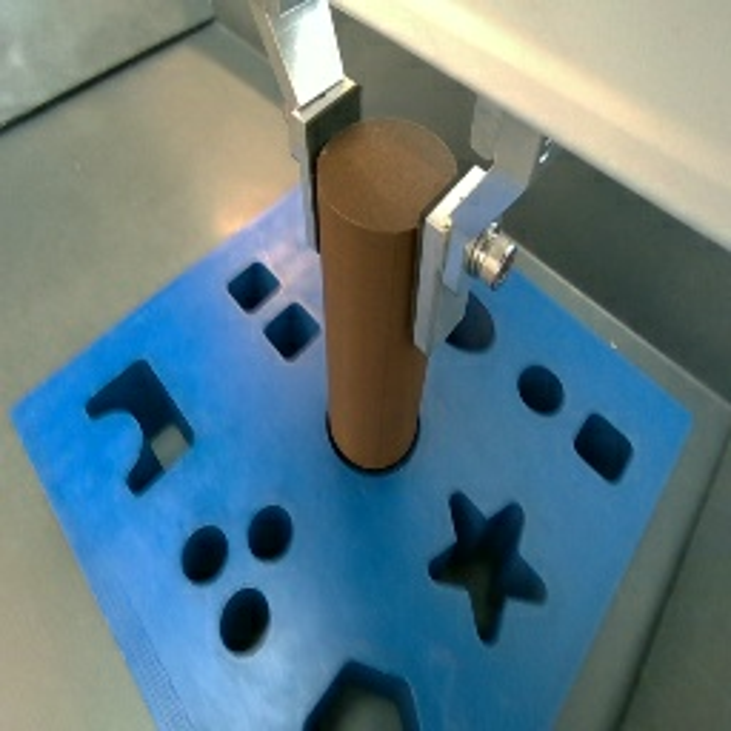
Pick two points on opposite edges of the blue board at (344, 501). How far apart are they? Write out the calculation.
Physical size ≈ 25.0 cm
Opposite edges: (61, 371), (601, 620)
Size in the image = √((601 − 61)² + (620 − 371)²) = 595 px
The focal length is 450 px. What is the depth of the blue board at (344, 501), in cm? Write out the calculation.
Depth = focal length × physical size / size in the image = 450 × 25.0 / 595 = 18.9 cm
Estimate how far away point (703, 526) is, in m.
0.227
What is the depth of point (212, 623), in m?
0.165
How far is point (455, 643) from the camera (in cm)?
16.3
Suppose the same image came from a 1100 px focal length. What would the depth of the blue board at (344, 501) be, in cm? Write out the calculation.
Depth = focal length × physical size / size in the image = 1100 × 25.0 / 595 = 46.2 cm
